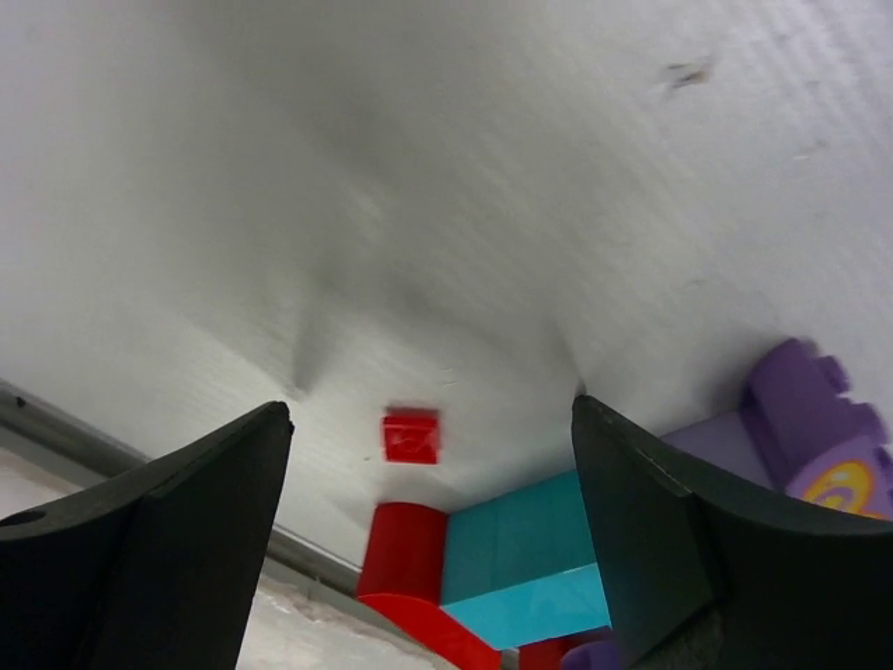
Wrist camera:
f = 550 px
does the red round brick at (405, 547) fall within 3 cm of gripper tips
no

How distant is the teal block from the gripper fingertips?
My estimate: 4.7 cm.

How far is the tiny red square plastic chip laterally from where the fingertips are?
Estimate: 0.6 cm to the left.

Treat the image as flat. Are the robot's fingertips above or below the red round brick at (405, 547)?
In the image, the robot's fingertips are above the red round brick at (405, 547).

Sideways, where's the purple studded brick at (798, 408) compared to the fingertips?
Roughly 8.2 cm to the right.

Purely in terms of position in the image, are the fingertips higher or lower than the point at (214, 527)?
The fingertips are higher in the image.

